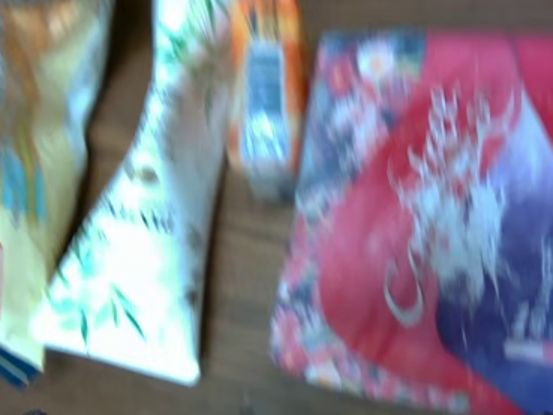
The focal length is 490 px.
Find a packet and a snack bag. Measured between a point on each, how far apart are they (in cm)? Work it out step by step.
Packet: at (119, 315), depth ≈ 21.0 cm
Snack bag: at (465, 276), depth ≈ 15.6 cm
Offset across the image ≈ 13.1 cm
Depth offset = 21.0 − 15.6 = 5.4 cm
Distance = √(offset across the image² + depth offset²) = √(13.1² + 5.4²) = 14.2 cm
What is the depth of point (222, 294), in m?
0.233
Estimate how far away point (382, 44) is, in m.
0.171
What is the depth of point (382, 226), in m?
0.162
